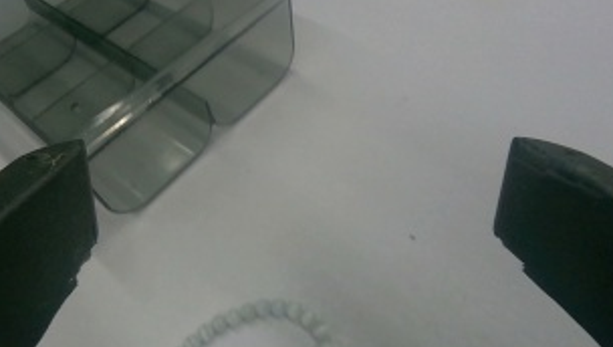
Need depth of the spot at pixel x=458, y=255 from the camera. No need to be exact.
0.17m

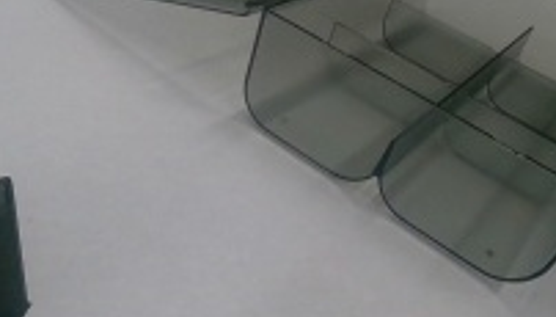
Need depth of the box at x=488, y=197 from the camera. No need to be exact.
0.19m

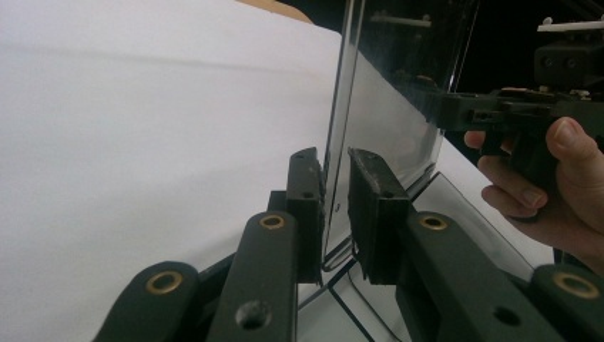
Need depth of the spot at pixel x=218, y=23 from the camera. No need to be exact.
0.32m

